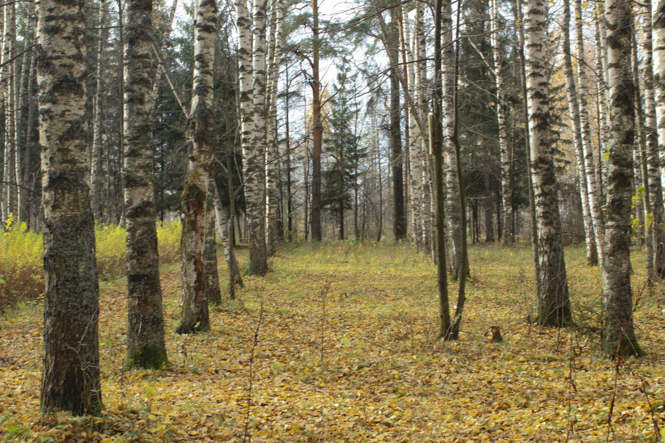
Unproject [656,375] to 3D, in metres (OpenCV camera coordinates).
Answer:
(3.24, 1.54, 4.43)

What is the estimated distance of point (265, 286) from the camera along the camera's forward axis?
1125 cm

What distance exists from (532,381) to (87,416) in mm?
4350

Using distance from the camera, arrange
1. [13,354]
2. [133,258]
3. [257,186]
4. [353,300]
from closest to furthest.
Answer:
[133,258], [13,354], [353,300], [257,186]

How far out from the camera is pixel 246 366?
18.7 feet

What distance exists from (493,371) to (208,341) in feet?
13.0

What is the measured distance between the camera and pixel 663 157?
192 inches

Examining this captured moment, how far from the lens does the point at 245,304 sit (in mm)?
9141

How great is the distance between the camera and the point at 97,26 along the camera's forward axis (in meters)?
17.5

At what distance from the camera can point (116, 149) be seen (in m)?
25.6

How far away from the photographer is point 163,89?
23.1 meters

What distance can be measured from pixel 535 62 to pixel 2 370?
8.24 metres

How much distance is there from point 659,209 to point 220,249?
1715 cm

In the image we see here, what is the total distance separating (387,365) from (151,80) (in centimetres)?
466

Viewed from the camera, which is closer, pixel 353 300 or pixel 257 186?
pixel 353 300

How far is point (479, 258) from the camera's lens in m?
16.1

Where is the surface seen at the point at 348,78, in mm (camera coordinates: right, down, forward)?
(408, -3686, 11453)

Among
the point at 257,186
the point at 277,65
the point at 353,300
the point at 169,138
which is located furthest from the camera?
the point at 169,138

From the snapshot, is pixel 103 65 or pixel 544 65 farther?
pixel 103 65

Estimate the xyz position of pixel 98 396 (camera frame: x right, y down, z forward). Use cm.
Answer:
(-184, 138, 348)

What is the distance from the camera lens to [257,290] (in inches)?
413

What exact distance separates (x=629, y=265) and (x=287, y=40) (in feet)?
50.8

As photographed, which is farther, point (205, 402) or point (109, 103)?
point (109, 103)
